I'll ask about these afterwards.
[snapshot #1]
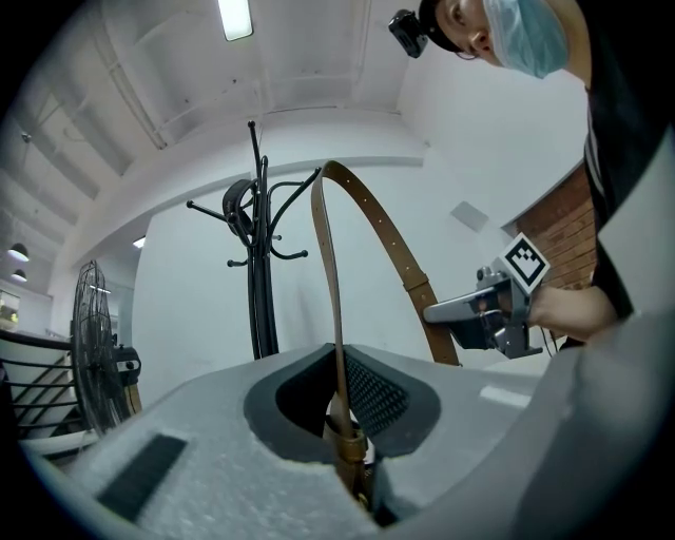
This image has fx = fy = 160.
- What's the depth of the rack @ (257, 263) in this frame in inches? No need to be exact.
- 14 inches
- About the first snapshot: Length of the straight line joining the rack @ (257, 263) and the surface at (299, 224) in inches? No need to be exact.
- 21 inches
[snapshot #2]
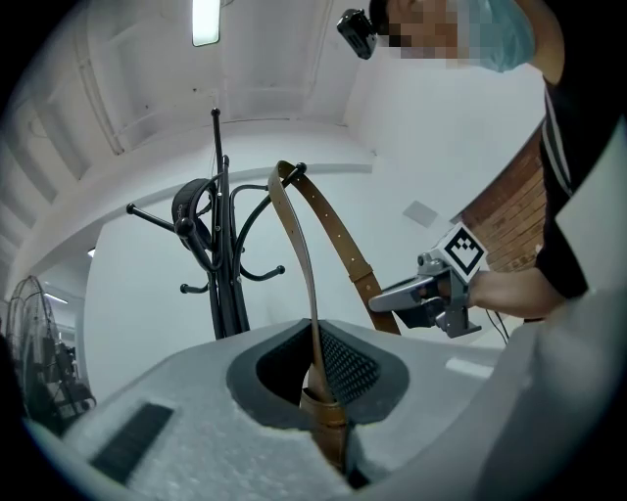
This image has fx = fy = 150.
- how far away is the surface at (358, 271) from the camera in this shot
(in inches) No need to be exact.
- 9 inches
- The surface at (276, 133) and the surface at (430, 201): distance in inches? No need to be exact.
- 59 inches
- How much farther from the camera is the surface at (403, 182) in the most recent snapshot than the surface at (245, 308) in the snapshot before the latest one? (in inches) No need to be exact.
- 16 inches
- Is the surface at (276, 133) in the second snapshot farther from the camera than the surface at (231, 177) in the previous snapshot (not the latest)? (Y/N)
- Y
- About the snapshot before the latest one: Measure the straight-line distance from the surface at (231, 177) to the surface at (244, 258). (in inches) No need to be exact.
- 26 inches
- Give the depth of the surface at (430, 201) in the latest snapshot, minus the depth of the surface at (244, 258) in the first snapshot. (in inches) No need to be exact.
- 6 inches
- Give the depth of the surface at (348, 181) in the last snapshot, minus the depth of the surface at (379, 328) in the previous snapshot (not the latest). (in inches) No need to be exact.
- 16 inches
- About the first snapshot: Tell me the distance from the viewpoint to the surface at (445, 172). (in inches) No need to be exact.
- 40 inches
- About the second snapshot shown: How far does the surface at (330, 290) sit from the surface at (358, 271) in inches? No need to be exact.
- 17 inches
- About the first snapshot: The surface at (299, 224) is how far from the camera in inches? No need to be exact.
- 33 inches
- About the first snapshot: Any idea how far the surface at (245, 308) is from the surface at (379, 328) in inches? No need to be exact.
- 25 inches
